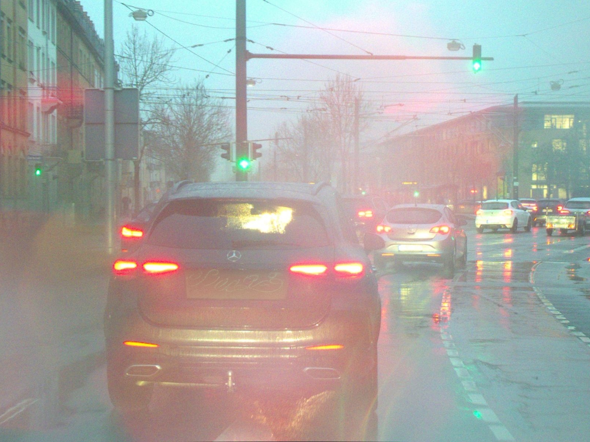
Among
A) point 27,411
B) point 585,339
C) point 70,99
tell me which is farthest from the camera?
point 70,99

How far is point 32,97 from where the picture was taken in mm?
68145

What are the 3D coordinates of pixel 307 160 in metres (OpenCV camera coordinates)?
(0.08, -0.37, 7.72)

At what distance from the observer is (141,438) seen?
25.1ft

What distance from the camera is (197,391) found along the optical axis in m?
7.65

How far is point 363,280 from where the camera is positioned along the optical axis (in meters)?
7.82

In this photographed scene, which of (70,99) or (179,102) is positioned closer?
(179,102)

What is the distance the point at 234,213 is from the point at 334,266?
27.2 inches

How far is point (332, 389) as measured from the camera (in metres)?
7.61

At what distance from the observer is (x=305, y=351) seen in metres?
7.62

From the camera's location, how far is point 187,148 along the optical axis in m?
7.73

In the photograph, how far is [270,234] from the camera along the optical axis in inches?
303

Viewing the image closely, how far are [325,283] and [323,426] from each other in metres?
0.86

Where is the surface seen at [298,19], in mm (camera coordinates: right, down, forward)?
(18, -1210, 7624)

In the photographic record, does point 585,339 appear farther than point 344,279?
Yes

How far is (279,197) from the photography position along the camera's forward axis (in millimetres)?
7752

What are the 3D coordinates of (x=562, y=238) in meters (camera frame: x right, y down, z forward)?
(10.52, 0.69, 49.74)

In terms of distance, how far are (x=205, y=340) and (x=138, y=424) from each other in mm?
653

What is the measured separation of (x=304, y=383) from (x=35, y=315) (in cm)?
166

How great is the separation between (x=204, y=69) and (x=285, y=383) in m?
1.95

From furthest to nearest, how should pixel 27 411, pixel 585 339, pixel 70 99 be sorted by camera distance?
pixel 70 99
pixel 585 339
pixel 27 411

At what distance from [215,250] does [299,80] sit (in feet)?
3.78
